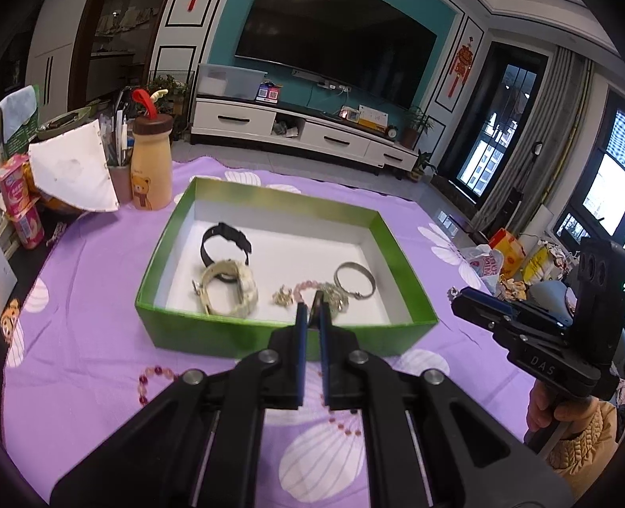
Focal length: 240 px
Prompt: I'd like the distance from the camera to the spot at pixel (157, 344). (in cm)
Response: 17.9 cm.

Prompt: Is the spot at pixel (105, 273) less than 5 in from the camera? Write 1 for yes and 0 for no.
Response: 0

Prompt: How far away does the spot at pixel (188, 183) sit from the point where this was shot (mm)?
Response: 401 mm.

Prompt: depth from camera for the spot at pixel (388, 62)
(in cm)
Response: 161.2 cm.

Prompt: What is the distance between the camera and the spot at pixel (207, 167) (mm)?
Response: 450 mm.

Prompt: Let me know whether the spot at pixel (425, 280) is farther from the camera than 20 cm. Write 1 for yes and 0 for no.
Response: 1

